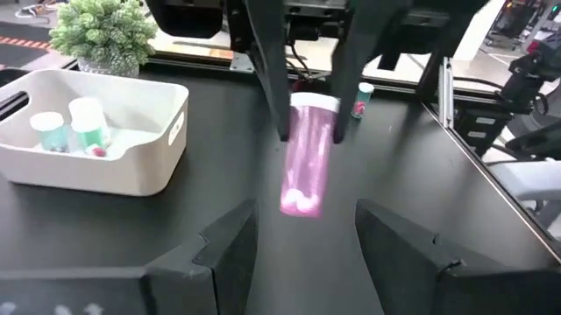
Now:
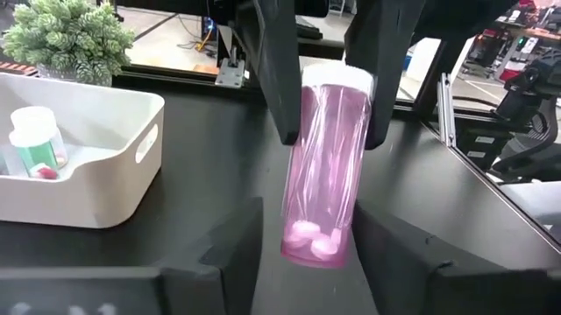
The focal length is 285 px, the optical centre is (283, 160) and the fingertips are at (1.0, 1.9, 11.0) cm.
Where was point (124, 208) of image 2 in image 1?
[160, 180]
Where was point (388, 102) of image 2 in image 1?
[349, 115]
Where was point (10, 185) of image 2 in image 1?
[72, 161]
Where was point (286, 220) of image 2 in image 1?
[282, 190]
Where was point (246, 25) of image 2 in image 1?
[256, 55]
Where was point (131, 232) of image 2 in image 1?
[167, 200]
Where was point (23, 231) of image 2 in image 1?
[82, 197]
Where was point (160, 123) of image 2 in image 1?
[186, 110]
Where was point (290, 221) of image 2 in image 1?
[284, 191]
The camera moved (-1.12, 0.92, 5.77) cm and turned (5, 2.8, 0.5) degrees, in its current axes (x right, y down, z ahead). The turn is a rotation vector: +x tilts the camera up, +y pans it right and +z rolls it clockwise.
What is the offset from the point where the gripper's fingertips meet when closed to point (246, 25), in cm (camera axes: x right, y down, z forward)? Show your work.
Match in image 1: (256, 55)
Lens distortion: small
Corrected for the turn = (256, 55) rotated by (-5, -2.8, -0.5) degrees = (242, 82)
Shift in y = 82 − 25 = 57 px
Pixels from centre = 82 − 160 = -78 px
Depth = (focal length × move down − pixels from centre × move ahead) / shift = (285 × 0.92 − (-78) × 5.77) / 57 = (262.2 − (-450.06)) / 57 = 712.26 / 57 = 12.5 cm
Right of the camera = (x − centre x) × depth / focal length = (246 − 283) × 12.5 / 285 = -1.6 cm
Down from the camera = (y − centre y) × depth / focal length = (25 − 160) × 12.5 / 285 = -5.9 cm
From the fingertips = (right, down, depth) − fingertips = (-1.6, -5.9, 12.5) − (1.0, 1.9, 11.0) = (-2.6, -7.8, 1.5) cm
Is that point where the fingertips would close? no
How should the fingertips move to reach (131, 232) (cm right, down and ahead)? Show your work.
Match in image 1: (167, 200)
Lens distortion: small
Corrected for the turn = (167, 200) rotated by (-5, -2.8, -0.5) degrees = (149, 228)
Shift in x = 149 − 131 = 18 px
Pixels from centre = 149 − 283 = -134 px
Depth = (focal length × move right − pixels from centre × move ahead) / shift = (285 × (-1.12) − (-134) × 5.77) / 18 = (-319.2 − (-773.18)) / 18 = 453.98 / 18 = 25.2 cm
Right of the camera = (x − centre x) × depth / focal length = (131 − 283) × 25.2 / 285 = -13.4 cm
Down from the camera = (y − centre y) × depth / focal length = (232 − 160) × 25.2 / 285 = 6.4 cm
From the fingertips = (right, down, depth) − fingertips = (-13.4, 6.4, 25.2) − (1.0, 1.9, 11.0) = (-14.4, 4.5, 14.2) cm
Is that point where the fingertips would close? no
